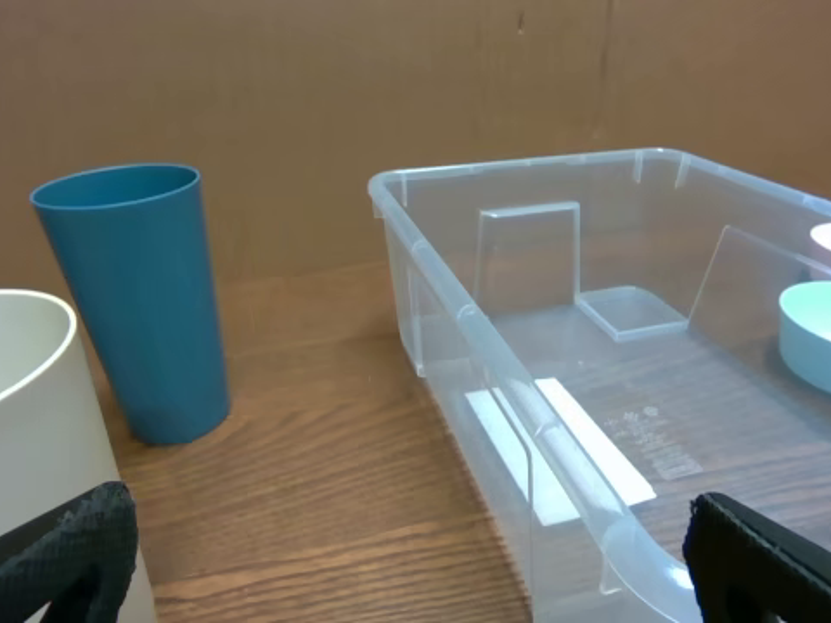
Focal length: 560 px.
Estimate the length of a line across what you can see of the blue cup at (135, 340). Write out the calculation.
True size ≈ 17.8 cm
Edges: (113, 168), (149, 441)
Size in pixels = √((149 - 113)² + (441 - 168)²) = 275 px
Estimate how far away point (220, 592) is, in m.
0.273
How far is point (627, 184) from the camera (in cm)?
48.7
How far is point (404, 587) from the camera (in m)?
0.273
